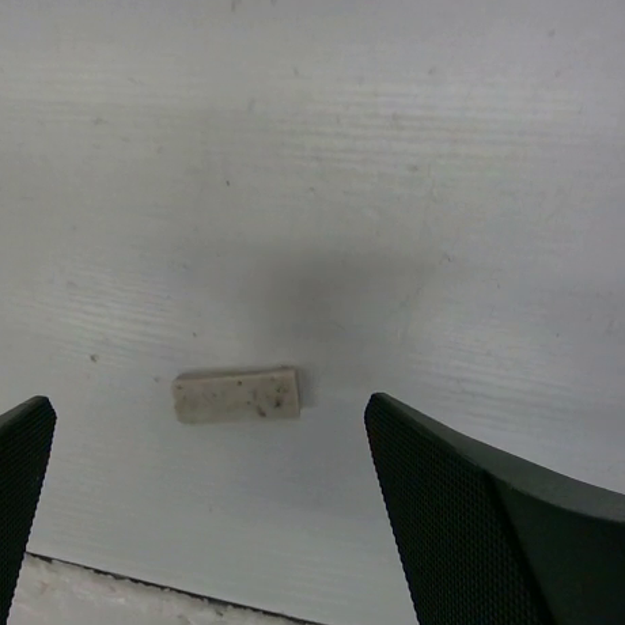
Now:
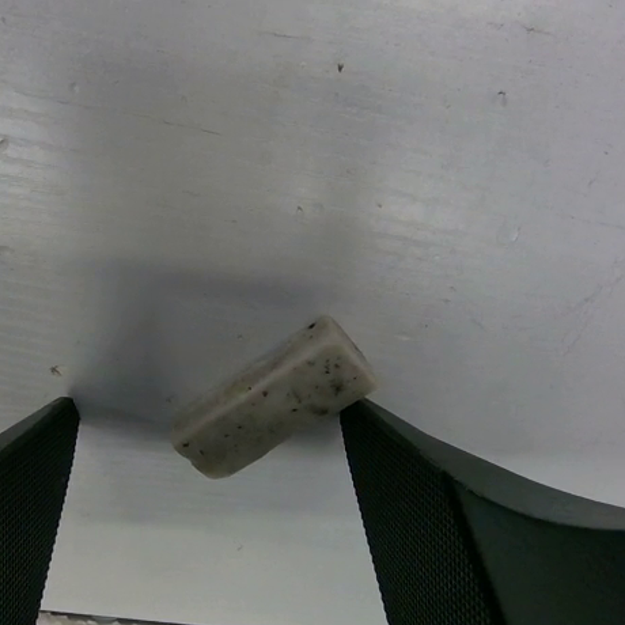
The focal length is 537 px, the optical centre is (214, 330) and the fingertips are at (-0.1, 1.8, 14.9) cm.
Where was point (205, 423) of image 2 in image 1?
[197, 382]
